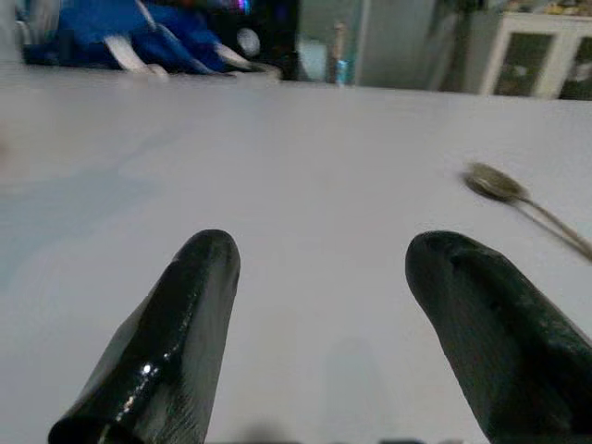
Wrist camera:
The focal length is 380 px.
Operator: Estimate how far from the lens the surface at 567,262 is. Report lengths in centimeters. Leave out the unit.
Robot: 24.2
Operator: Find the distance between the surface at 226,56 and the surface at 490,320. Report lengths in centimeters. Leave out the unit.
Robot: 87.7
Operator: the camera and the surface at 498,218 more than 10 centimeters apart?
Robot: Yep
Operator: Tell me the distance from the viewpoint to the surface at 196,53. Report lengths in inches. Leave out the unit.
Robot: 32.5
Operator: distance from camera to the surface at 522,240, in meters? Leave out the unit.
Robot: 0.263
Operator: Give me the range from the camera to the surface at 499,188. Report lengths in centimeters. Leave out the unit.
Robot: 32.4
